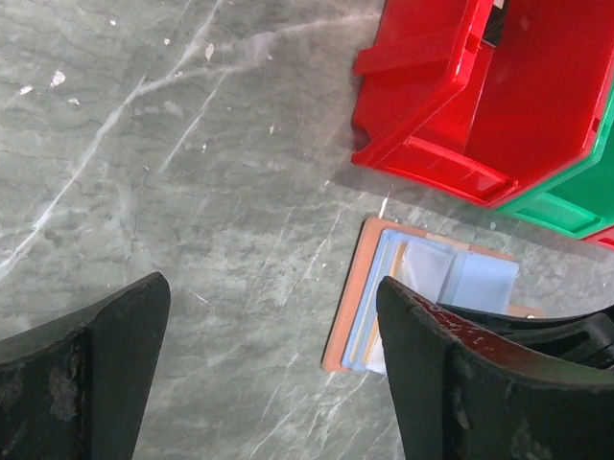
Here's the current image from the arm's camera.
Question: Which one is closer to the lens, pixel (124, 404) or pixel (80, 57), in this image?
a: pixel (80, 57)
b: pixel (124, 404)
Answer: b

Question: Please determine whether pixel (210, 19) is closer to the camera than pixel (328, 199).
a: No
b: Yes
Answer: b

Question: From the camera, how far is pixel (483, 49)?
a: 1341 millimetres
b: 621 millimetres
c: 133 millimetres
d: 288 millimetres
Answer: d

Question: What's the range from the camera to pixel (449, 222)?
a: 309 millimetres
b: 157 millimetres
Answer: a

Question: Please verify whether the lens is less than 120 millimetres from pixel (317, 38).
a: No
b: Yes
Answer: a

Question: Determine the distance from pixel (124, 404) to pixel (328, 199).
a: 565 millimetres
b: 308 millimetres
c: 167 millimetres
Answer: c

